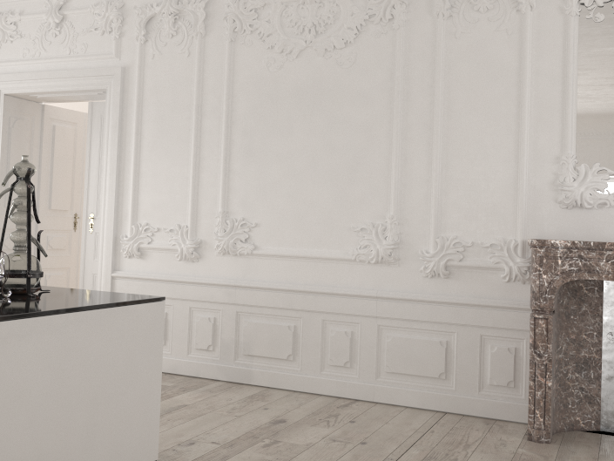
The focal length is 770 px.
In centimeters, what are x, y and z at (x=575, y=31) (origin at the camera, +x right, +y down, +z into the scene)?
(180, -133, 524)

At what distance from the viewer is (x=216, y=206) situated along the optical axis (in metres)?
6.25

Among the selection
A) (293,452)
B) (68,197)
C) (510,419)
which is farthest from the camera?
(68,197)

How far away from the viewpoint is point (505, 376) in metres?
5.38

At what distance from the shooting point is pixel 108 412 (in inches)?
132

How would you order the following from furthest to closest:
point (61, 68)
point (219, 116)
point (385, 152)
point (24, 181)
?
point (61, 68)
point (219, 116)
point (385, 152)
point (24, 181)

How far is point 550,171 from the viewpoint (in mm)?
5299

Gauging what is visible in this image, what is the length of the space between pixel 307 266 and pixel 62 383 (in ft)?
10.1

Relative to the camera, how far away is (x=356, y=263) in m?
5.80

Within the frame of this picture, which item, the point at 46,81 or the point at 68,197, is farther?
the point at 68,197

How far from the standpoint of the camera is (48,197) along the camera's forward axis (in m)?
7.79

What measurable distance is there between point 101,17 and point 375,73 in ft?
8.58

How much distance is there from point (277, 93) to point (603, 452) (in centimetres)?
337

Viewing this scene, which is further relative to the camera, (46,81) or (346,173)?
(46,81)

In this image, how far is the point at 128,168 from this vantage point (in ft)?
21.6

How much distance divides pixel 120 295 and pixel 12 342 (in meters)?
0.92

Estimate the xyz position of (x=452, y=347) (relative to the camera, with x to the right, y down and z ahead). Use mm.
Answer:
(1017, 816, 5532)

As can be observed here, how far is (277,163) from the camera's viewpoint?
19.9ft

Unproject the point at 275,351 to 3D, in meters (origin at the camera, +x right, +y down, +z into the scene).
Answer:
(-0.25, 0.94, 6.02)

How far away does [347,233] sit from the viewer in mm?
5832

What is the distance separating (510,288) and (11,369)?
3.59 meters

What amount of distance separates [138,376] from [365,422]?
2.03m

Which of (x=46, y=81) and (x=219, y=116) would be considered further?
(x=46, y=81)
